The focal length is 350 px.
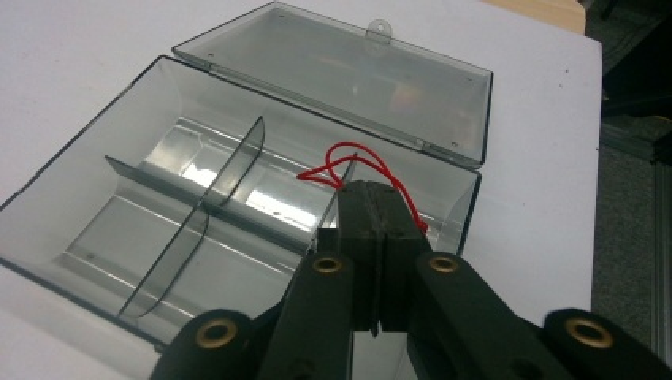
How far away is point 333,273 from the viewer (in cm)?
7.1

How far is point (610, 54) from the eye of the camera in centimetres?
134.1

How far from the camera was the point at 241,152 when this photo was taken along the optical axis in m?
0.193

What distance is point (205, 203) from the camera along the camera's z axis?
175mm

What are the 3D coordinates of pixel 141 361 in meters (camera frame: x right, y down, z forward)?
(-0.089, 0.079, 0.157)

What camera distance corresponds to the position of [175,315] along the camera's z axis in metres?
0.167

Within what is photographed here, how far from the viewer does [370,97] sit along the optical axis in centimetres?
24.6

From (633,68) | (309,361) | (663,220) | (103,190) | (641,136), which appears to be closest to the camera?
(309,361)

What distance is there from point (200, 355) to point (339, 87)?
22.2 cm

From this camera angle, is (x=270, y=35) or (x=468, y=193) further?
(x=270, y=35)

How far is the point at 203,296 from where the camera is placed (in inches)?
6.79

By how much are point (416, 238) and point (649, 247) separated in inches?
47.77

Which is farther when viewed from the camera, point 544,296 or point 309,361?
point 544,296

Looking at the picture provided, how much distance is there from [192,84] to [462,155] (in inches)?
6.33

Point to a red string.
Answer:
[354, 159]

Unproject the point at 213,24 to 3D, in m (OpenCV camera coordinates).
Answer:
(-0.100, -0.135, 0.280)

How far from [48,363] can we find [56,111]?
0.522ft

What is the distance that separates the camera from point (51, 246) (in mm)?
171
